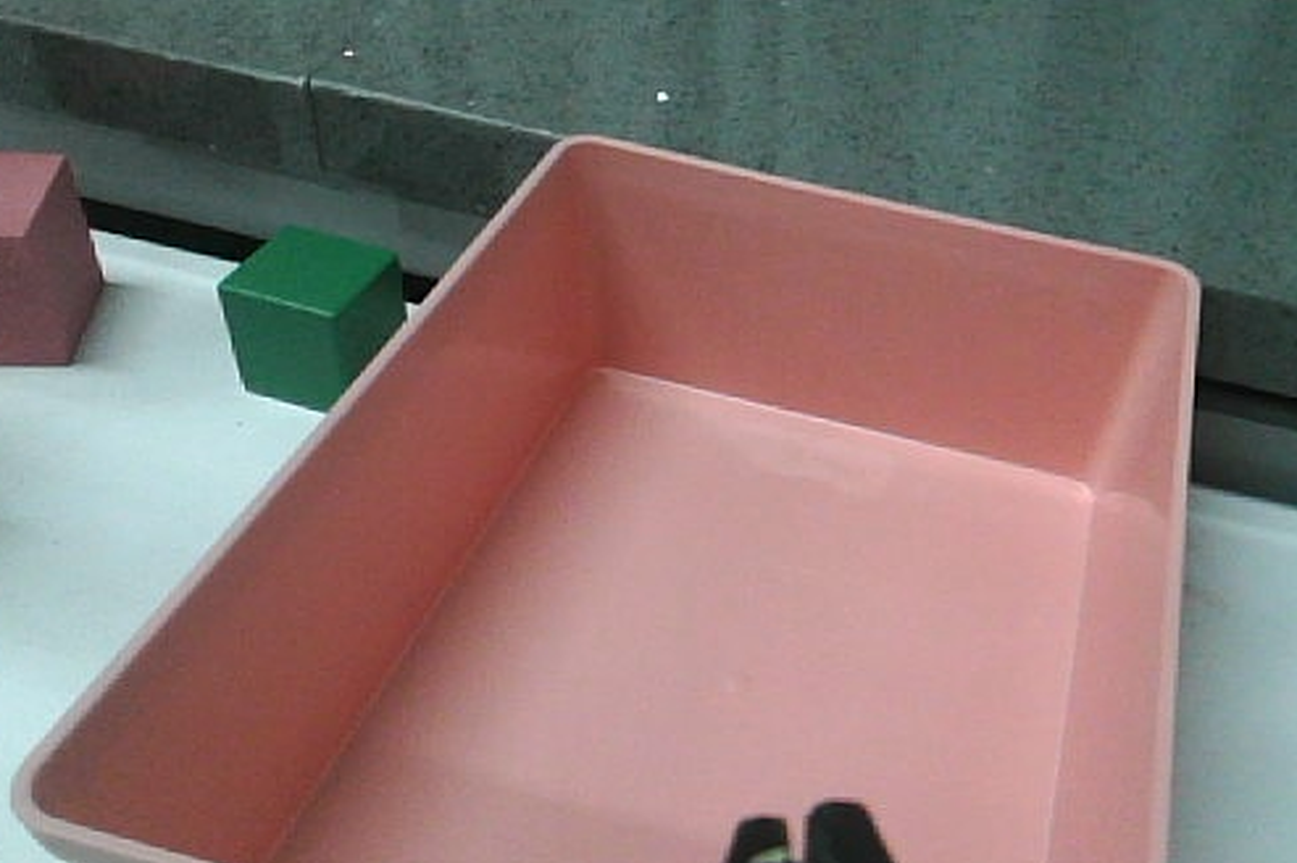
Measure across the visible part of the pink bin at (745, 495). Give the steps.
Real span ~ 25.0 cm
Opposite edges: (170, 604), (1170, 663)
Apparent span = sqrt((1170 - 170)**2 + (663 - 604)**2) = 1002 px
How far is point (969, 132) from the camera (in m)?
0.55
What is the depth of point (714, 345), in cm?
53.3
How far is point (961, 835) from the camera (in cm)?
40.5
